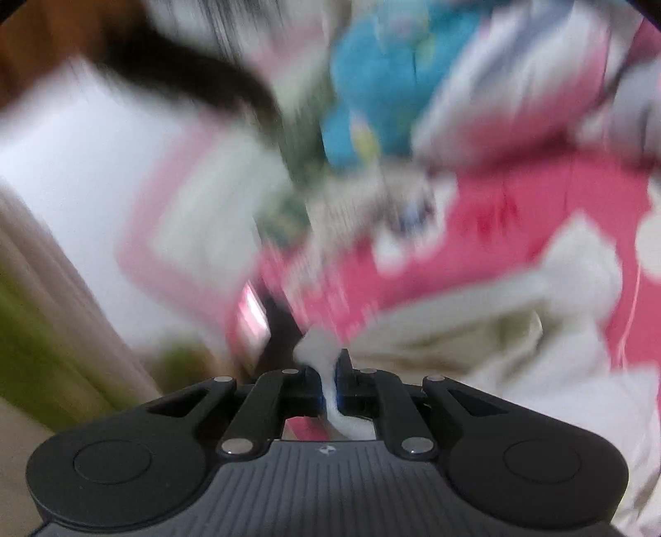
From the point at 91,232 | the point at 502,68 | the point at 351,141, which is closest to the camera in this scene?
the point at 502,68

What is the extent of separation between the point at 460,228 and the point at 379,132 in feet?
0.838

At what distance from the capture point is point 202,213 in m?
1.039

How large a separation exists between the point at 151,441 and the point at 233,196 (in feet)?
3.653

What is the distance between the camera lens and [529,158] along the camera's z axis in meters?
0.428

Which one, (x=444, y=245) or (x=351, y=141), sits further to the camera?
(x=351, y=141)

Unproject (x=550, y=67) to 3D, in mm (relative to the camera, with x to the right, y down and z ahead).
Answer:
(283, -282, 238)

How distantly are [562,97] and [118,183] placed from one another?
1.269 metres

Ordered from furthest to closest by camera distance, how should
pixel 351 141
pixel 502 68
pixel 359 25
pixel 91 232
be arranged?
pixel 91 232 → pixel 351 141 → pixel 359 25 → pixel 502 68

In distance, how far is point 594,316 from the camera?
23.1 centimetres

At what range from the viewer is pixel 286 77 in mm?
1037

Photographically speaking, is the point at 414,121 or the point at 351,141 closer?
the point at 414,121

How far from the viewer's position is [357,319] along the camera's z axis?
58.9cm

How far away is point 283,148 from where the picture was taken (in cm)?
100.1

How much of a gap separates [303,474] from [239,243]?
1.117m

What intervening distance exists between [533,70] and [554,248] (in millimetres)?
241

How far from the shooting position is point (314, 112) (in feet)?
3.052

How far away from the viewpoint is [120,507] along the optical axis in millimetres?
33

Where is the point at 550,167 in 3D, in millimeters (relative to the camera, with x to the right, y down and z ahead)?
(367, -200, 386)

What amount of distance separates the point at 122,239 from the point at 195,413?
118.0 centimetres

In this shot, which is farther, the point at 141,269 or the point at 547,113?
the point at 141,269

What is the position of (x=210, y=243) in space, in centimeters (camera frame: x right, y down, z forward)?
(-43.2, -16.6, 107.4)

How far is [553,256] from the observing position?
0.319 meters
